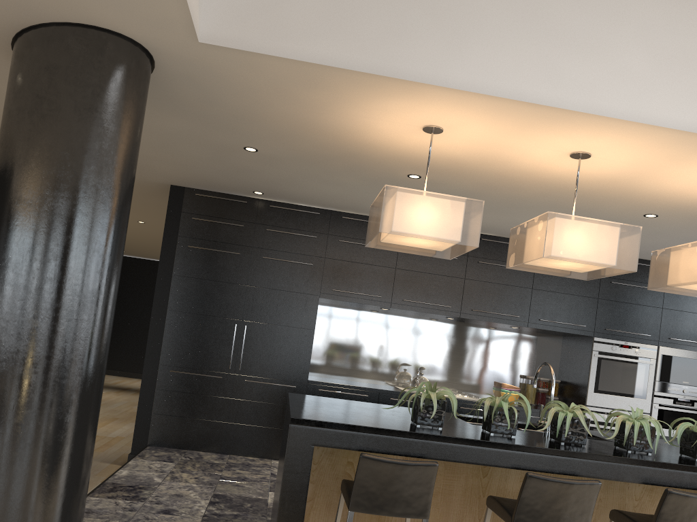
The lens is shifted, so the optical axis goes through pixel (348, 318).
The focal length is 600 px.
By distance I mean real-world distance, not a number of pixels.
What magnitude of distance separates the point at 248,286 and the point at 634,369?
406 cm

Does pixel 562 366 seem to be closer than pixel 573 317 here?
No

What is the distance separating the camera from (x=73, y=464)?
2.81m

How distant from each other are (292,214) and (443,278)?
1638 millimetres

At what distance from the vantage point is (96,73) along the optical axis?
278 centimetres

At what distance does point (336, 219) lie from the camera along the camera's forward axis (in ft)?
19.5

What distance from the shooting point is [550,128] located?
323 centimetres

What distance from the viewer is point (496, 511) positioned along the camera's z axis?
10.0 ft

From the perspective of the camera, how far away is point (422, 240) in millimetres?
3395

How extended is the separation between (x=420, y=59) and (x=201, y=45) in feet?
3.42

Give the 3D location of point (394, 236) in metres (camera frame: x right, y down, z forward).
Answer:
(0.26, -0.46, 3.37)

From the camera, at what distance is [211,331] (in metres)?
5.79

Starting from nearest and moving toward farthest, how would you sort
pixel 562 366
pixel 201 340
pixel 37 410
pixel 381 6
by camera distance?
1. pixel 37 410
2. pixel 381 6
3. pixel 201 340
4. pixel 562 366

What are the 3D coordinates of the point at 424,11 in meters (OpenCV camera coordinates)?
(0.37, -1.49, 2.91)

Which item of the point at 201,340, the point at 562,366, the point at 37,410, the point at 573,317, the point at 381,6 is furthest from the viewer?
the point at 562,366

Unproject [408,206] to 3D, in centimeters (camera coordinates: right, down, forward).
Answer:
(32, -59, 317)

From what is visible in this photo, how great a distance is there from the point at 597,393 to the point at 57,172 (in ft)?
17.7

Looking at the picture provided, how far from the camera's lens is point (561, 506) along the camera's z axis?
2.82 m

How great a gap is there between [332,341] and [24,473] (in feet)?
13.6

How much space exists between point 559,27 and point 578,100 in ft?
1.23

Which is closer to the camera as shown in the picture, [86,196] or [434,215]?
[86,196]

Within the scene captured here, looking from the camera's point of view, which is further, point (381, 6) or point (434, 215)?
point (434, 215)

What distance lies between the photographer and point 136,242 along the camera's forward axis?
35.9ft
